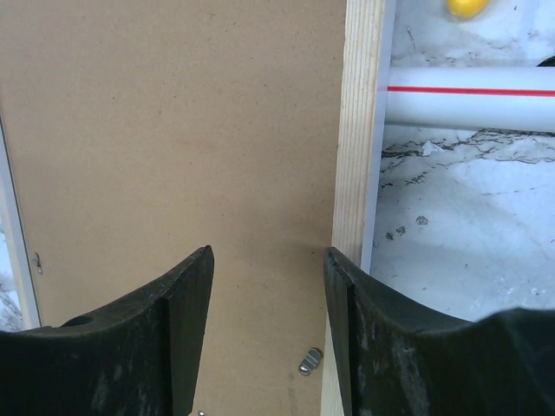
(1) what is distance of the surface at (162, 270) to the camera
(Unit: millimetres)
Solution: Approx. 237mm.
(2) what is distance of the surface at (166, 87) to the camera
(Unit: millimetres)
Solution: Approx. 197mm.
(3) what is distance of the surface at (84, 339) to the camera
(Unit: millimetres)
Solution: Approx. 53mm.
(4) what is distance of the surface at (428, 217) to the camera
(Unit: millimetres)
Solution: Approx. 177mm.
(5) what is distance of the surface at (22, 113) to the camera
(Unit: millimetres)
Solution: Approx. 273mm.
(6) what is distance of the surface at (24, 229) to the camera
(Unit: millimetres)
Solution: Approx. 315mm.
